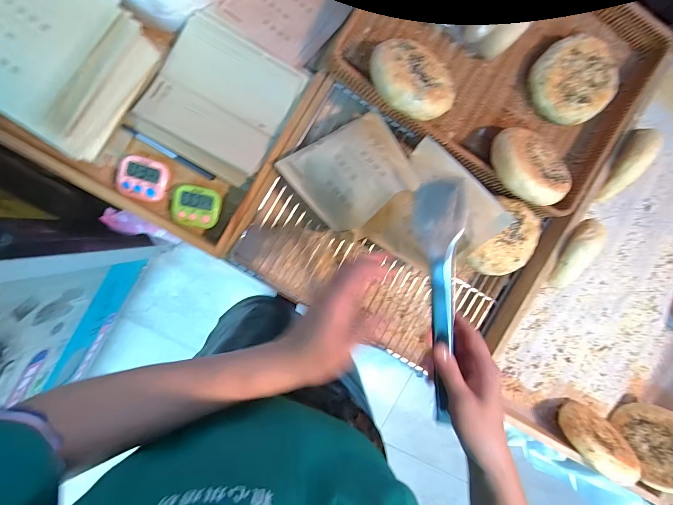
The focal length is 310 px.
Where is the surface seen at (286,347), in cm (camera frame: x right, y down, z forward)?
(-4.6, 8.9, 29.0)

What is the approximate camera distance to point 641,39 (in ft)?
1.57

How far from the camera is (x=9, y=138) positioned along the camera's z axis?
1.318 ft

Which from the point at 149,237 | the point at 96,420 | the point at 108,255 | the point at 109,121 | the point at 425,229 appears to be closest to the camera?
the point at 96,420

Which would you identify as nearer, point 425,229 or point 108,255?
point 425,229

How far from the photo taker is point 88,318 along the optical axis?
91.9cm

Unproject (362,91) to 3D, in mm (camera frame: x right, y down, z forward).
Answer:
(36, -225, 436)

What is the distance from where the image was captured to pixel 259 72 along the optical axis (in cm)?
44.9

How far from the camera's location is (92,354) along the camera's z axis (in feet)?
3.49

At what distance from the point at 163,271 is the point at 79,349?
38.8cm

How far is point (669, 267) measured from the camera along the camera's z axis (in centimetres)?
60.3

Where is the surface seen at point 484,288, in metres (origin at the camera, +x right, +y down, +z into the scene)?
(0.236, 0.057, 0.495)

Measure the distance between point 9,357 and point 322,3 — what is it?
93.5 centimetres

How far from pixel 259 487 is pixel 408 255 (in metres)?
0.32

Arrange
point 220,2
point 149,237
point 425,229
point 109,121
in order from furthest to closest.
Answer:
point 149,237 > point 220,2 > point 109,121 > point 425,229

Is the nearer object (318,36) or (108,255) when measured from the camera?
(318,36)

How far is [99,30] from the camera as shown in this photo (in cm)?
36.5

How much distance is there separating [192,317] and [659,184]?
145.2 centimetres

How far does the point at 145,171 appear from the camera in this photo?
0.45m

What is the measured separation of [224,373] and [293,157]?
28.8 cm

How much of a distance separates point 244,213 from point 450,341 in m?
0.32

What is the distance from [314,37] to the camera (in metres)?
0.46
